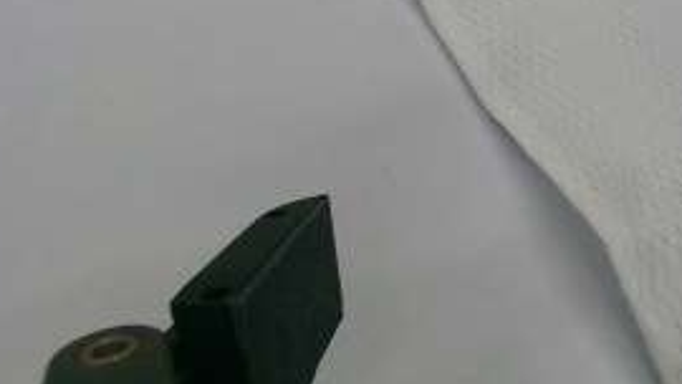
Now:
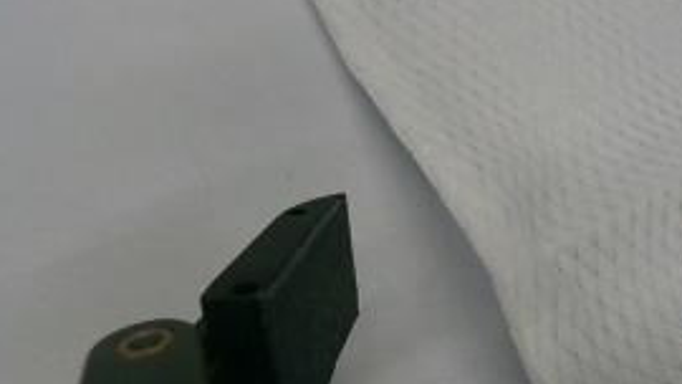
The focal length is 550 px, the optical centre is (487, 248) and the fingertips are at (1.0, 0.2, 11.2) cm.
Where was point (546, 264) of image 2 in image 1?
[644, 241]
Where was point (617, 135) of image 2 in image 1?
out of view
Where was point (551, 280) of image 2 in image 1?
[648, 252]
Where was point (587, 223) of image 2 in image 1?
[671, 215]
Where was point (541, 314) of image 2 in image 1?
[643, 275]
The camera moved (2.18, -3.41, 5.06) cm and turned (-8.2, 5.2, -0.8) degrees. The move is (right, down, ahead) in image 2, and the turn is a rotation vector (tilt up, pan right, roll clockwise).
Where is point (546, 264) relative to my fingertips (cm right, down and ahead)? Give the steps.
Same point in image 1: (644, 241)
Lens distortion: small
Corrected for the turn = (644, 241) rotated by (8.2, -5.2, 0.8) degrees = (593, 164)
Shift in y = 164 - 264 = -100 px
Pixels from centre = 164 - 248 = -84 px
Depth = (focal length × move down - pixels from centre × move ahead) / shift = (550 × (-3.41) - (-84) × 5.06) / (-100) = (-1875.5 - (-425.04)) / (-100) = -1450.46 / (-100) = 14.5 cm
Right of the camera = (x - centre x) × depth / focal length = (546 - 487) × 14.5 / 550 = 1.6 cm
Down from the camera = (y - centre y) × depth / focal length = (264 - 248) × 14.5 / 550 = 0.4 cm
Offset = (right, down, depth) - fingertips = (1.6, 0.4, 14.5) - (1.0, 0.2, 11.2) = (0.6, 0.2, 3.3) cm
If I closed now, would that point be between the fingertips? no
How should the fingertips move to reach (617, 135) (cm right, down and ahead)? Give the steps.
Same point in image 1: out of view, so can't triangulate
Depth ≈ 17.4 cm
Right of the camera = (x - centre x) × depth / focal length = (617 - 487) × 17.4 / 550 = 4.1 cm
Down from the camera = (y - centre y) × depth / focal length = (135 - 248) × 17.4 / 550 = -3.6 cm
Offset = (right, down, depth) - fingertips = (4.1, -3.6, 17.4) - (1.0, 0.2, 11.2) = (3.1, -3.8, 6.2) cm
If I closed now, would that point be between the fingertips? no
